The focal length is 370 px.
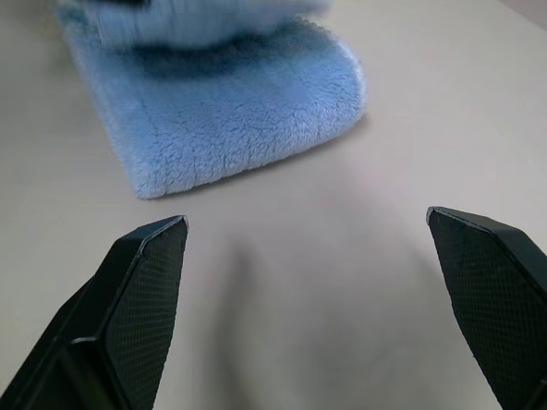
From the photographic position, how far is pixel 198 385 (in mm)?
108

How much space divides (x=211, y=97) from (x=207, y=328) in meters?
0.10

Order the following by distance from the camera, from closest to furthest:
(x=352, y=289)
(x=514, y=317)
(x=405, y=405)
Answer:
(x=514, y=317) < (x=405, y=405) < (x=352, y=289)

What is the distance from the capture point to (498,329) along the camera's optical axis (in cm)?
7.1

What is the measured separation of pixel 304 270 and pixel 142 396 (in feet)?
0.26

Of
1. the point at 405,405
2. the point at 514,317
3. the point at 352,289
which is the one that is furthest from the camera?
the point at 352,289

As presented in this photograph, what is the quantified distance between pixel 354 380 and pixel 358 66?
0.481 ft

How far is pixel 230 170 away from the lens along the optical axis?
0.15m

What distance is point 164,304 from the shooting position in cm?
8.2

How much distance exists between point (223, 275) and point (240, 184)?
0.04 metres

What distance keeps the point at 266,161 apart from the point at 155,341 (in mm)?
100

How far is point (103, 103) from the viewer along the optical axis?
0.15m

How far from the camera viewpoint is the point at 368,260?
5.48 inches

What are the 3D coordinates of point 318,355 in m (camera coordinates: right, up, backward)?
(0.015, -0.049, -0.119)

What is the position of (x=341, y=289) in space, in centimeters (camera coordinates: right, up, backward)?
(2.5, -3.1, -13.3)

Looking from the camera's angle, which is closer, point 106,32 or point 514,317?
point 514,317

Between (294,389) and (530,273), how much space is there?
7.6 cm

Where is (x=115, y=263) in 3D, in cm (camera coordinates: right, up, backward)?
(-3.0, -1.1, -6.9)

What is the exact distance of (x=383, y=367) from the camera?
11.5 cm

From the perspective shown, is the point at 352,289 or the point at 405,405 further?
the point at 352,289

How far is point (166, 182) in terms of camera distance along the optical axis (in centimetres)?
14.1

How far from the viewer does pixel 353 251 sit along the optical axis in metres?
0.14

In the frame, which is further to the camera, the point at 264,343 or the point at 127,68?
the point at 127,68
